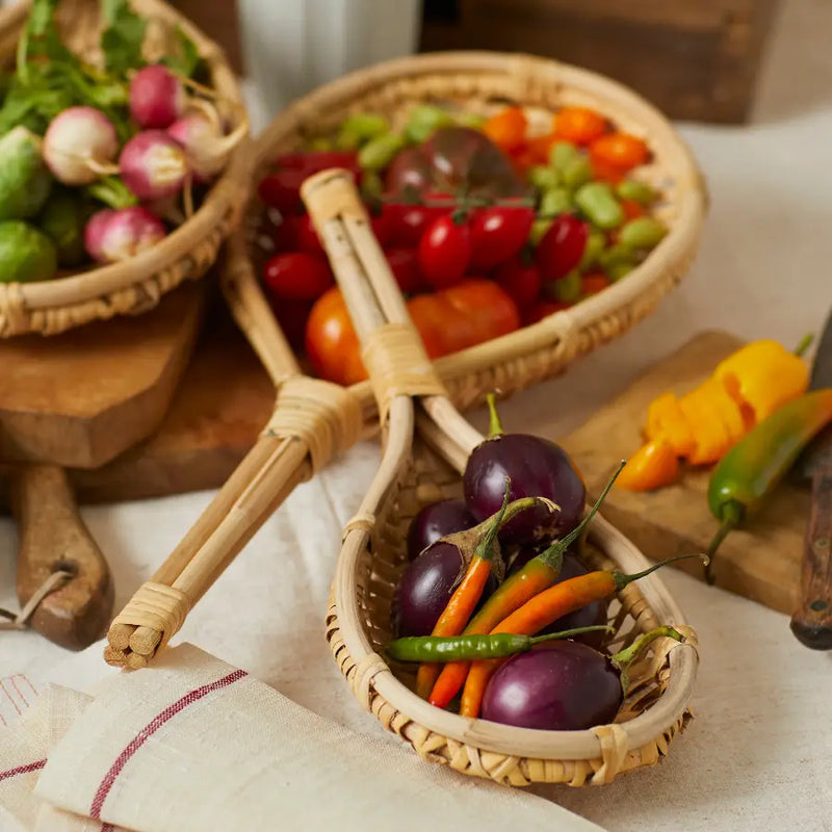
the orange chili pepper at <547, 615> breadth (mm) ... 11
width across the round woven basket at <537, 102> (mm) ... 209
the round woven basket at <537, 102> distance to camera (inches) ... 39.2
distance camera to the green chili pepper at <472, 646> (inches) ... 24.5
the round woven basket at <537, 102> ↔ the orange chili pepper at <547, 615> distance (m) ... 0.448
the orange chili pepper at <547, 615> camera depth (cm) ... 63.2
